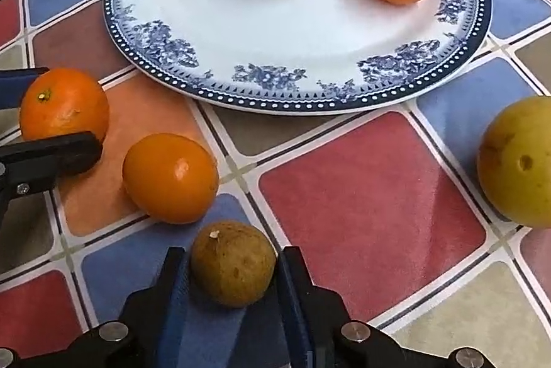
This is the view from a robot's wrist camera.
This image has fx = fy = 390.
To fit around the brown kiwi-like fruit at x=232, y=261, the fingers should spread 2.6 centimetres.
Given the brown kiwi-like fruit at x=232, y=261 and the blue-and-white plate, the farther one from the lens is the blue-and-white plate.
